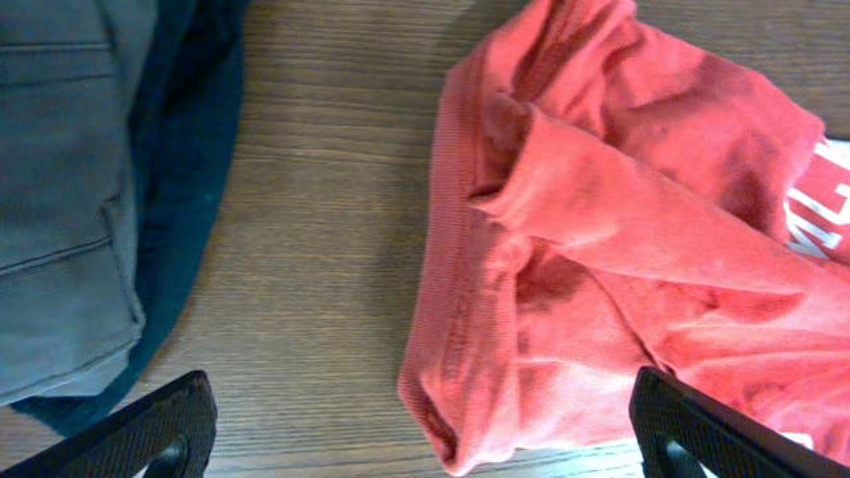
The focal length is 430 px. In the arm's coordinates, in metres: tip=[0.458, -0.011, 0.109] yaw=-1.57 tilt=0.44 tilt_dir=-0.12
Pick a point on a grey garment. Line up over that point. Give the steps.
Grey garment: at (75, 41)
Where the gripper would land: (410, 305)
Gap right in the picture ≈ -0.105 m
Gap up in the picture ≈ 0.093 m
Picture right, in the arm's axes = (cos(yaw), sin(yaw)) = (cos(-1.57), sin(-1.57)) = (0.001, -1.000)
Picture up, in the arm's axes = (-sin(yaw), cos(yaw)) = (1.000, 0.001)
Move = gap right * picture right + gap up * picture up = -0.105 * (0.001, -1.000) + 0.093 * (1.000, 0.001) = (0.093, 0.105) m
New position = tip + move = (0.458, -0.011) + (0.093, 0.105) = (0.551, 0.094) m
Distance to move = sqrt(0.093^2 + 0.105^2) = 0.140 m
Lined up to begin with (within 0.02 m)? 0.140 >= 0.02, so no
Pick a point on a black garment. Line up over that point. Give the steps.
Black garment: at (183, 118)
Where the gripper would land: (410, 305)
Gap right in the picture ≈ -0.098 m
Gap up in the picture ≈ 0.083 m
Picture right, in the arm's axes = (cos(yaw), sin(yaw)) = (cos(-1.57), sin(-1.57)) = (0.001, -1.000)
Picture up, in the arm's axes = (-sin(yaw), cos(yaw)) = (1.000, 0.001)
Move = gap right * picture right + gap up * picture up = -0.098 * (0.001, -1.000) + 0.083 * (1.000, 0.001) = (0.083, 0.098) m
New position = tip + move = (0.458, -0.011) + (0.083, 0.098) = (0.541, 0.087) m
Distance to move = sqrt(0.083^2 + 0.098^2) = 0.128 m
Lined up to begin with (within 0.02 m)? 0.128 >= 0.02, so no
